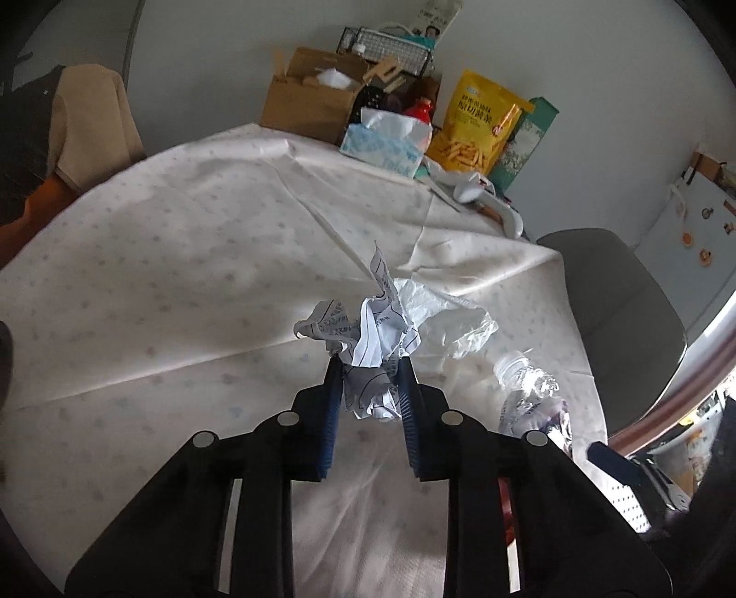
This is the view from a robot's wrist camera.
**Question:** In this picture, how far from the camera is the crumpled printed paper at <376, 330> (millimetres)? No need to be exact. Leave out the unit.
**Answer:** 126

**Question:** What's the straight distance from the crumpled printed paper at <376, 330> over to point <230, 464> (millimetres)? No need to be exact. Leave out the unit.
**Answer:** 82

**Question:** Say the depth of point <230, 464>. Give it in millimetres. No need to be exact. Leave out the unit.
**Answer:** 64

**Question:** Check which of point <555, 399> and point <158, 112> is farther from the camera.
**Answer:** point <158, 112>

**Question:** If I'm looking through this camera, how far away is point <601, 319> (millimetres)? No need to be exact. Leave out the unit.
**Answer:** 468

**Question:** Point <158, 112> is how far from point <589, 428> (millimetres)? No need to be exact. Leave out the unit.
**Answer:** 1728

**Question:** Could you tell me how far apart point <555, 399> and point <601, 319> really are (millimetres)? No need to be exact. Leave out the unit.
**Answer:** 495

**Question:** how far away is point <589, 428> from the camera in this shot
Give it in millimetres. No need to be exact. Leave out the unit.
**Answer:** 225

